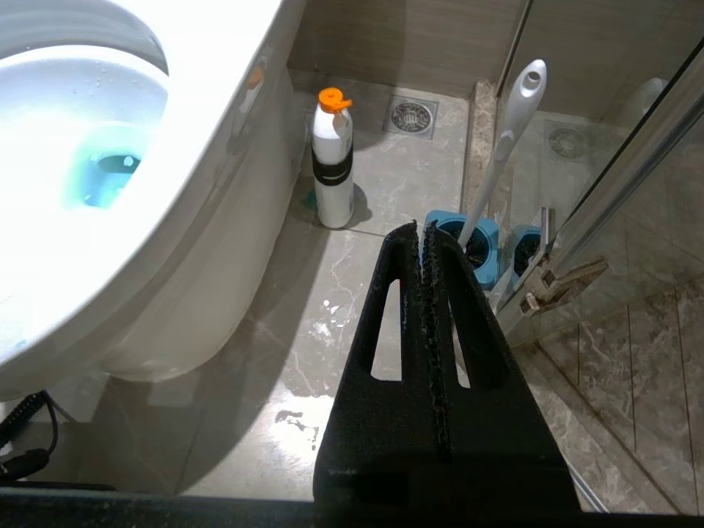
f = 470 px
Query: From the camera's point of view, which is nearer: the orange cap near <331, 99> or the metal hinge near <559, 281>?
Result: the metal hinge
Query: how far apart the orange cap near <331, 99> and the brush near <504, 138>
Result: approximately 0.253 meters
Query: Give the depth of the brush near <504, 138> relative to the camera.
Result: approximately 0.441 meters
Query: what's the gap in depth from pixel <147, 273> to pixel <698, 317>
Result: approximately 0.356 meters
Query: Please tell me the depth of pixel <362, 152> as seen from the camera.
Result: approximately 0.903 meters
